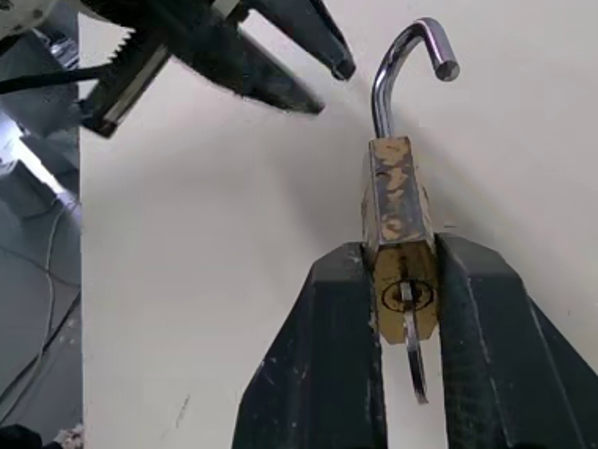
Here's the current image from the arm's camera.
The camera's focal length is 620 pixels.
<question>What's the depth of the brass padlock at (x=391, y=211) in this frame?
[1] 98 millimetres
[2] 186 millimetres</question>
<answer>1</answer>
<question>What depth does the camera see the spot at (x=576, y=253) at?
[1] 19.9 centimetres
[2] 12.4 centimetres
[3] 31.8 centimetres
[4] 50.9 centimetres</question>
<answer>1</answer>
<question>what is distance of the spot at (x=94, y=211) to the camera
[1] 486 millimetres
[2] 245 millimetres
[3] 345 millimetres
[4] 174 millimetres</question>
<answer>3</answer>
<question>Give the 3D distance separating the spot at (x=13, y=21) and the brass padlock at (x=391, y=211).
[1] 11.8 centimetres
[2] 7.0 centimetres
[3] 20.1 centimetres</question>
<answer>3</answer>
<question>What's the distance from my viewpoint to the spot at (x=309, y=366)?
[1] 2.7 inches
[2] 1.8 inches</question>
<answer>1</answer>
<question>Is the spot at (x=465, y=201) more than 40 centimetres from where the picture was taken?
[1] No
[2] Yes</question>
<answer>1</answer>
